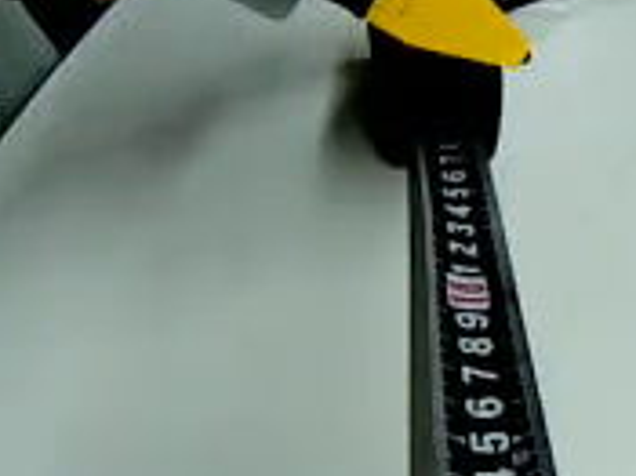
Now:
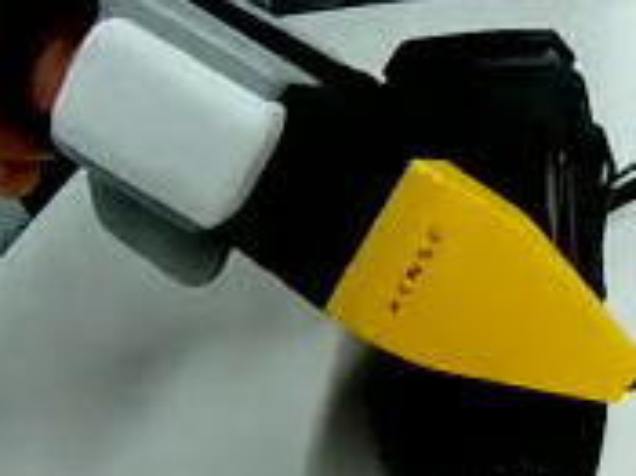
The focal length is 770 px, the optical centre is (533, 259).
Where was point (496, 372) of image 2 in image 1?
[434, 41]
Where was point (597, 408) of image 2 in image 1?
[494, 80]
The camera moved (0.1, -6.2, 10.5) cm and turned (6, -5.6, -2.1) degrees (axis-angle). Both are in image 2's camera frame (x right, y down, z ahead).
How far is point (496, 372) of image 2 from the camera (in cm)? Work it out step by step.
In image 1: (434, 41)
Lens distortion: too large to triangulate
Depth by eye ≈ 12.9 cm
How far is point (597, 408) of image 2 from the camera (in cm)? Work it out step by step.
In image 1: (494, 80)
Lens distortion: small
Corrected for the turn = (494, 80) rotated by (-6, 5.6, 2.1) degrees = (574, 163)
Shift in y = 163 - 408 = -245 px
Pixels from centre = 163 - 259 = -96 px
Depth = (focal length · move down - pixels from centre · move ahead) / shift = (770 · (-6.2) - (-96) · 10.5) / (-245) = (-4774 - (-1008)) / (-245) = -3766 / (-245) = 15.4 cm
